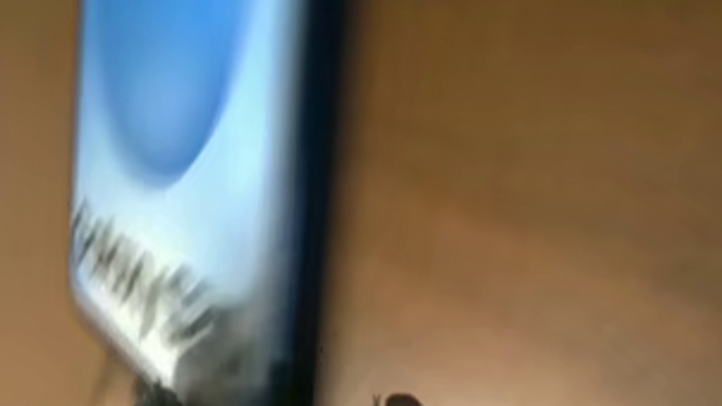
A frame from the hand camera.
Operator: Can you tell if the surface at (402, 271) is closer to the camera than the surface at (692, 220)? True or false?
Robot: False.
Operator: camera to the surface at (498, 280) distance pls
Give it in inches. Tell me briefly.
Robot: Its depth is about 16.1 inches.
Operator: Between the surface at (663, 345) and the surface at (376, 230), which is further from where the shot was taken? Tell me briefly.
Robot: I think the surface at (376, 230).
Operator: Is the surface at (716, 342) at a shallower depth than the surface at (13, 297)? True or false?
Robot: True.
